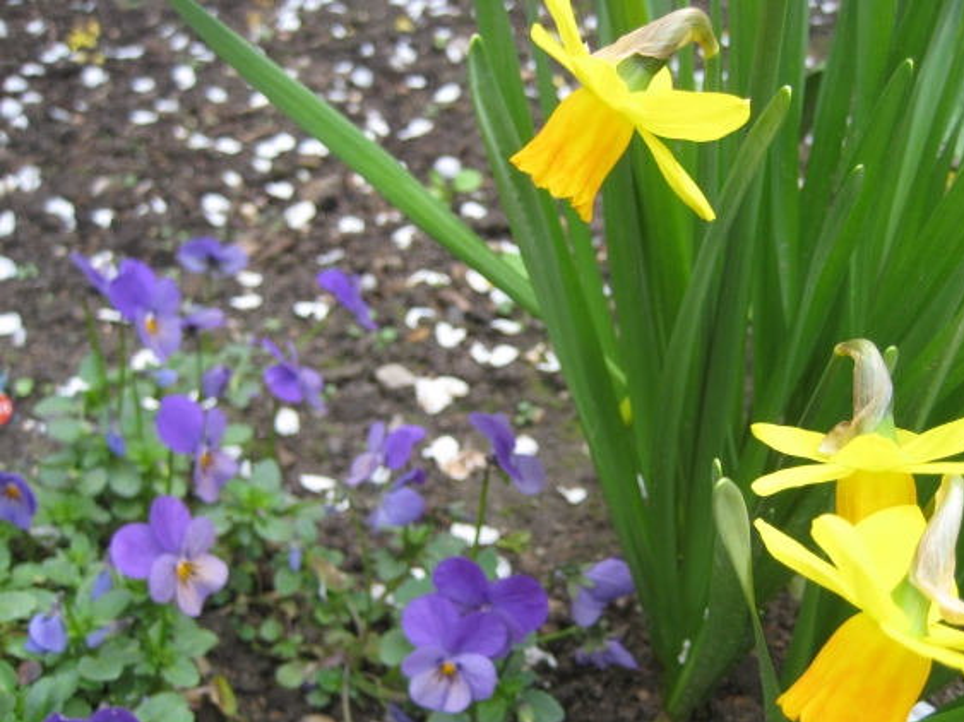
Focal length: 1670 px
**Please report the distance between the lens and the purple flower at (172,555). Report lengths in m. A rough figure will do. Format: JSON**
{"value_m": 0.42}

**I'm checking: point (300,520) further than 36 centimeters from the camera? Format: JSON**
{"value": true}

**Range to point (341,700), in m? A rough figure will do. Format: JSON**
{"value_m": 0.47}

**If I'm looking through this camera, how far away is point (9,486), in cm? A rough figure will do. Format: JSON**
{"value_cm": 45}

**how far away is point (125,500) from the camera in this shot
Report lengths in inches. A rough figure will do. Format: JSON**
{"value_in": 19}

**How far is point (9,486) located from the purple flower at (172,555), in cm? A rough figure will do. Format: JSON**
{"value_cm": 6}

